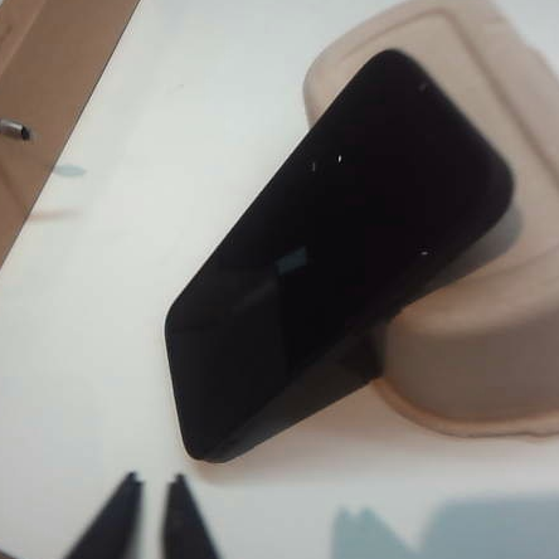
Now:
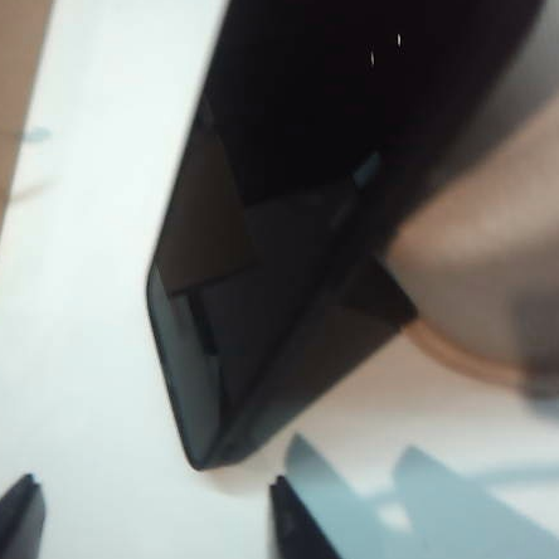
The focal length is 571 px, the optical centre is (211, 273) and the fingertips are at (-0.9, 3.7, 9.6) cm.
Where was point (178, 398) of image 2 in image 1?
[182, 403]
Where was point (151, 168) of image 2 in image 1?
[180, 224]
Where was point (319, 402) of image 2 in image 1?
[295, 425]
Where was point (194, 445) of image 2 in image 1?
[195, 438]
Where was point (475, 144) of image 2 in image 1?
[454, 271]
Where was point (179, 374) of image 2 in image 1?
[185, 386]
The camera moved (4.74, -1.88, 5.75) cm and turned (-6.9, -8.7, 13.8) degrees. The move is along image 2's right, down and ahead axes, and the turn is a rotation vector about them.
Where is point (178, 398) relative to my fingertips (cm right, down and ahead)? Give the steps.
Match in image 1: (182, 403)
Lens distortion: small
Corrected for the turn = (182, 403) rotated by (6.9, 8.7, -13.8) degrees = (291, 326)
Disparity in x = 291 − 178 = 113 px
Pixels from centre = 291 − 211 = 80 px
Depth = (focal length × move right − pixels from centre × move ahead) / disparity = (571 × 4.74 − 80 × 5.75) / 113 = (2706.54 − 460) / 113 = 2246.54 / 113 = 19.9 cm
Right of the camera = (x − centre x) × depth / focal length = (178 − 211) × 19.9 / 571 = -1.2 cm
Down from the camera = (y − centre y) × depth / focal length = (398 − 273) × 19.9 / 571 = 4.4 cm
Offset = (right, down, depth) − fingertips = (-1.2, 4.4, 19.9) − (-0.9, 3.7, 9.6) = (-0.3, 0.7, 10.3) cm
Is that point where the fingertips would close? no
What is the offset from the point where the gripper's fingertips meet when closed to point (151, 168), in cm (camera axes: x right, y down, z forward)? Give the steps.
Match in image 1: (180, 224)
Lens distortion: small
Corrected for the turn = (180, 224) rotated by (6.9, 8.7, -13.8) degrees = (247, 153)
Disparity in x = 247 − 151 = 96 px
Pixels from centre = 247 − 211 = 36 px
Depth = (focal length × move right − pixels from centre × move ahead) / disparity = (571 × 4.74 − 36 × 5.75) / 96 = (2706.54 − 207) / 96 = 2499.54 / 96 = 26.0 cm
Right of the camera = (x − centre x) × depth / focal length = (151 − 211) × 26.0 / 571 = -2.7 cm
Down from the camera = (y − centre y) × depth / focal length = (168 − 273) × 26.0 / 571 = -4.8 cm
Offset = (right, down, depth) − fingertips = (-2.7, -4.8, 26.0) − (-0.9, 3.7, 9.6) = (-1.8, -8.5, 16.4) cm
Is that point where the fingertips would close? no
